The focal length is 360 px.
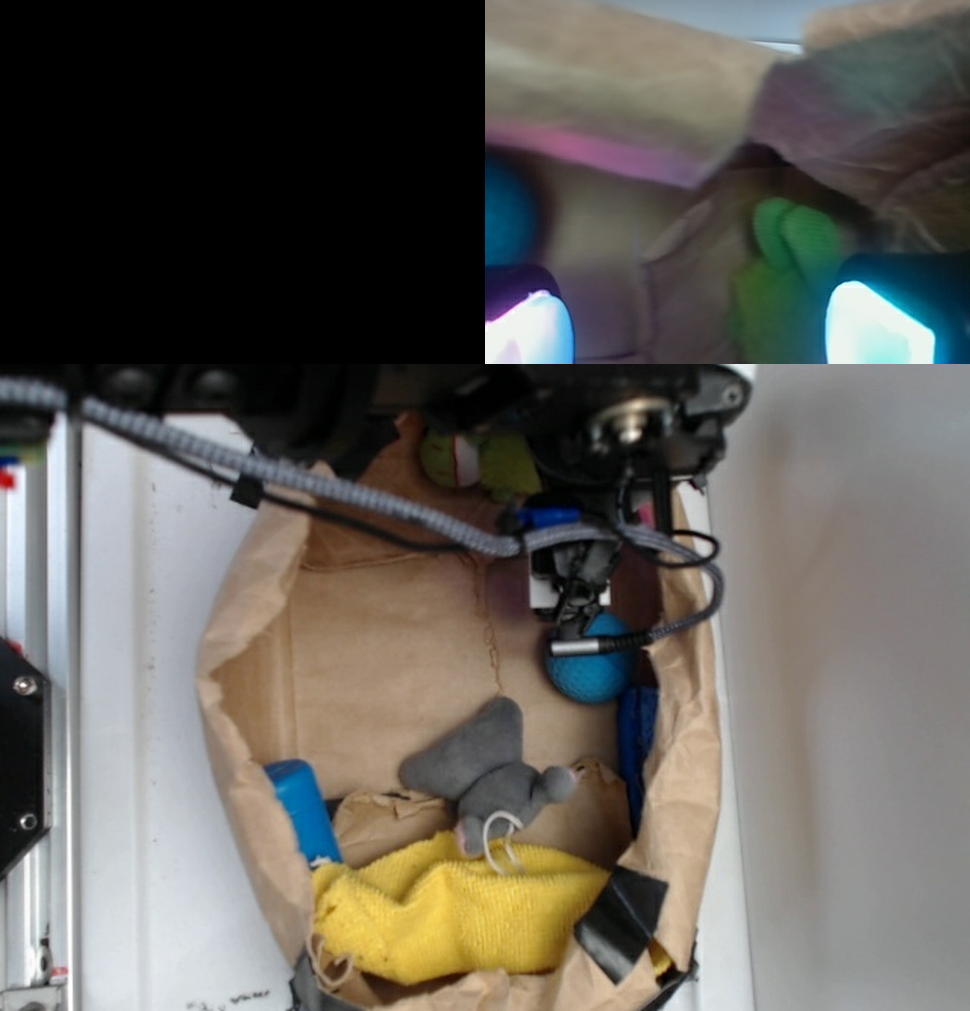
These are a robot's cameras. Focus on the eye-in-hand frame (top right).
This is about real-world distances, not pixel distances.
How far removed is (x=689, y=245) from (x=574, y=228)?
39 millimetres

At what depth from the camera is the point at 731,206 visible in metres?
0.13

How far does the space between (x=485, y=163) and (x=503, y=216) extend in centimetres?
1.6

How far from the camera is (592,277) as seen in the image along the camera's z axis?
0.378 ft

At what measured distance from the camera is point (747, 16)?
0.450 feet

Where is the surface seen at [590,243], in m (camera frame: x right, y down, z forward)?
(-0.045, 0.021, 0.116)

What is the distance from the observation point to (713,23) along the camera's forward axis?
0.435 feet

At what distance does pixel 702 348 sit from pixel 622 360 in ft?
0.09

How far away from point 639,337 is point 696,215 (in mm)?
45

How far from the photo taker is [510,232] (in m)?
0.09

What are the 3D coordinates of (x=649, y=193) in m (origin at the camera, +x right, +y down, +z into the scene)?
(-0.027, 0.004, 0.122)

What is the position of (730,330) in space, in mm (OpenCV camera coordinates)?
(1, 50, 124)

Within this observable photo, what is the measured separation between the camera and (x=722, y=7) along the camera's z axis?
134 millimetres

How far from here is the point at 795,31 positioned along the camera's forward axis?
0.469 ft

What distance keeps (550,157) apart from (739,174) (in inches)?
2.56

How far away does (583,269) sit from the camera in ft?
0.38

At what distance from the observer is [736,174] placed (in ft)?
0.42

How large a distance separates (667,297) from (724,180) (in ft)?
0.14
